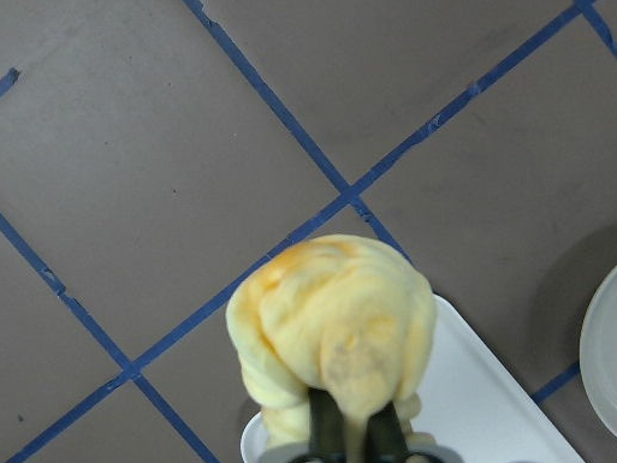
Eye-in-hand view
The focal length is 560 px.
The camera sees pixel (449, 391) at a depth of 47.9 cm.
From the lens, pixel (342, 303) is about 16.0 cm away.
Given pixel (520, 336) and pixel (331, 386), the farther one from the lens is pixel (520, 336).
